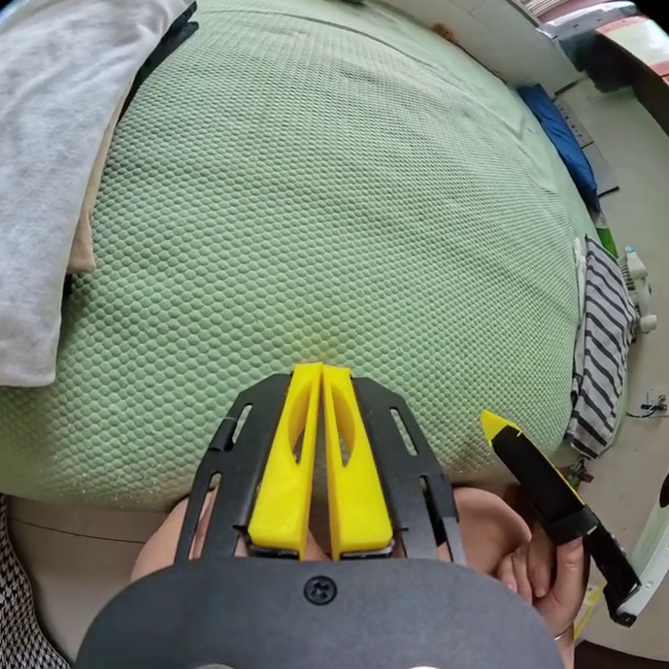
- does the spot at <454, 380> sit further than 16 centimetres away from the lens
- Yes.
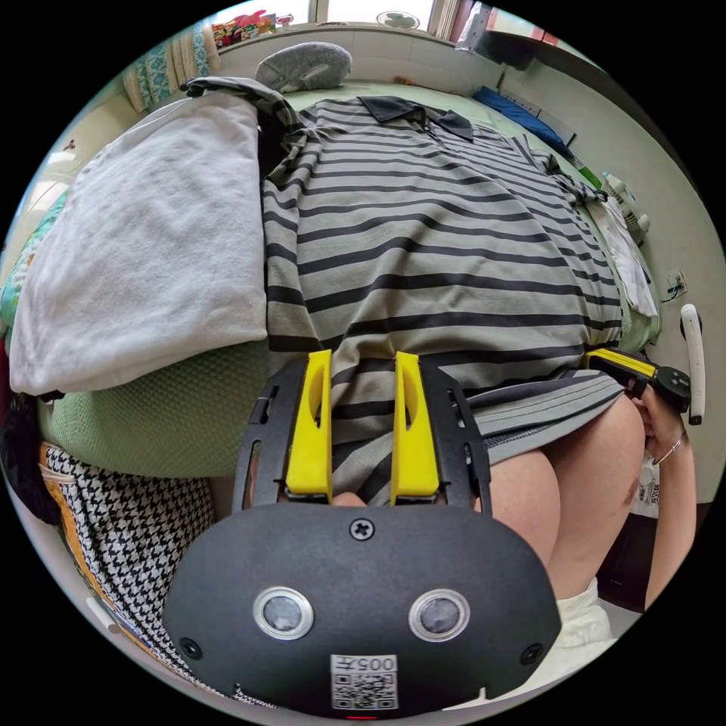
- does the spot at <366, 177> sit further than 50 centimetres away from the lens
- No.
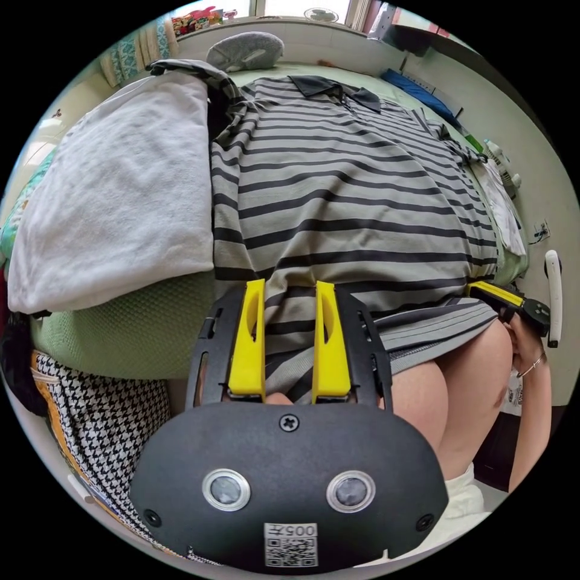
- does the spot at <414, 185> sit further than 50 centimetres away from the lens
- No.
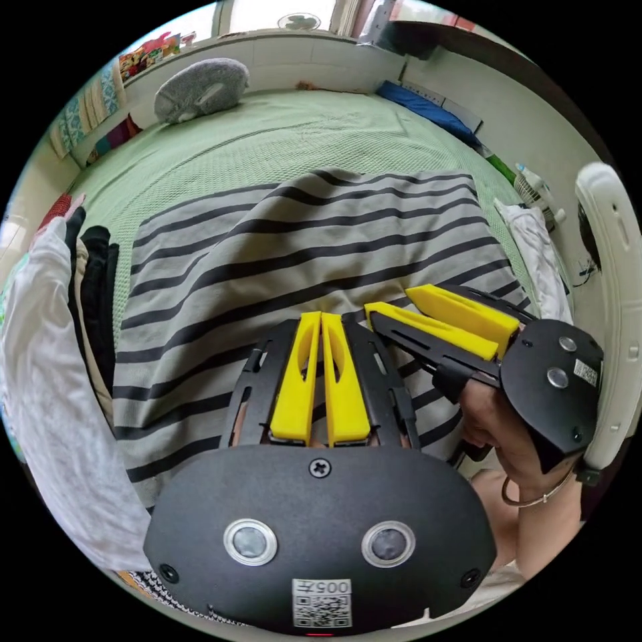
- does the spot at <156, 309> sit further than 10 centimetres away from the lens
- Yes.
